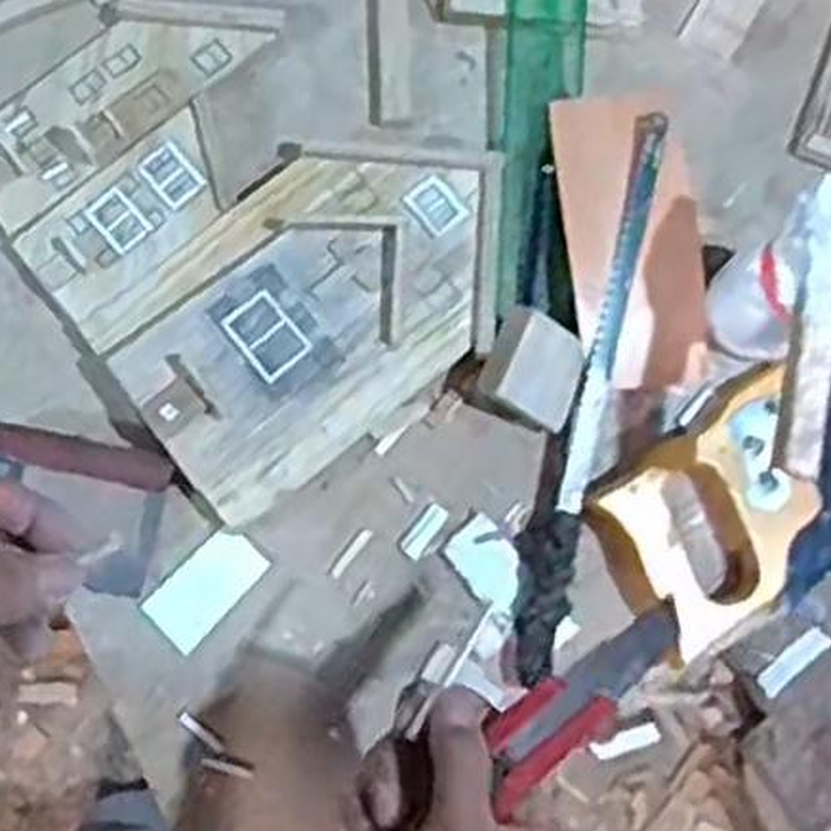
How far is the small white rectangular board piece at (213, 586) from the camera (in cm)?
62.7
